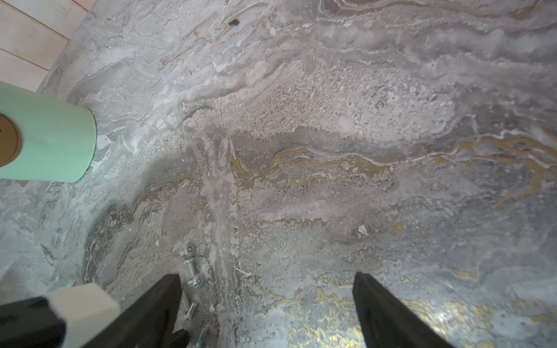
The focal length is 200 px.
If you measured from the camera, would the spot at pixel [448, 226] or the spot at pixel [189, 21] be closer?
(a) the spot at pixel [448, 226]
(b) the spot at pixel [189, 21]
(a) the spot at pixel [448, 226]

Does the spot at pixel [496, 243] or the spot at pixel [230, 219] sit farther from the camera?
(a) the spot at pixel [496, 243]
(b) the spot at pixel [230, 219]
(b) the spot at pixel [230, 219]

What depth would a depth sensor at the camera report for the spot at pixel [161, 39]?
(a) 23.7 cm
(b) 36.0 cm
(a) 23.7 cm

The spot at pixel [152, 324] closer than the spot at pixel [208, 35]?
(a) Yes
(b) No
(a) Yes

